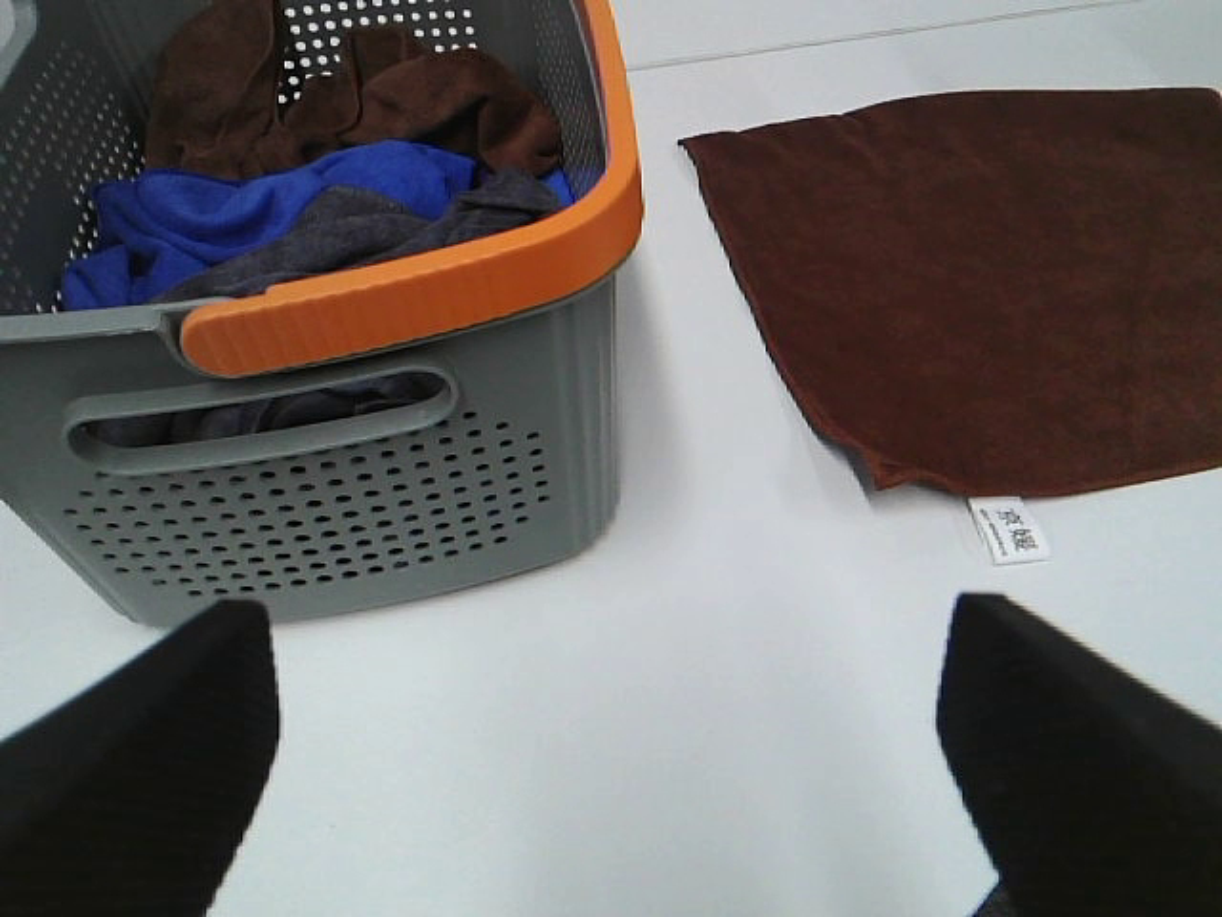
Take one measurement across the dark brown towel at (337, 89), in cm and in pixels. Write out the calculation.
Actual size ~ 20.5 cm
Endpoints: (155, 89), (526, 89)
Apparent size = 526 - 155 = 371 px
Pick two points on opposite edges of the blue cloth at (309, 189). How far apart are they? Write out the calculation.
Actual size ~ 18.1 cm
Endpoints: (98, 250), (445, 151)
Apparent size = sqrt((445 - 98)**2 + (250 - 151)**2) = 361 px
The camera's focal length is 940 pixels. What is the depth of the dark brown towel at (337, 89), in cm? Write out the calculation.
Depth = focal length * actual size / apparent size = 940 * 20.5 / 371 = 51.9 cm
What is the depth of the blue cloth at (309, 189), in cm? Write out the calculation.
Depth = focal length * actual size / apparent size = 940 * 18.1 / 361 = 47.1 cm
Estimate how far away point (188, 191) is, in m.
0.469
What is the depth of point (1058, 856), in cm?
9.6
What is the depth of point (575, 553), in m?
0.417
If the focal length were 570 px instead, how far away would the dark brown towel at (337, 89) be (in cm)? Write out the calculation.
Depth = focal length * actual size / apparent size = 570 * 20.5 / 371 = 31.5 cm
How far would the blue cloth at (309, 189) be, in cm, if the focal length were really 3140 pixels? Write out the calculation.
Depth = focal length * actual size / apparent size = 3140 * 18.1 / 361 = 157.4 cm
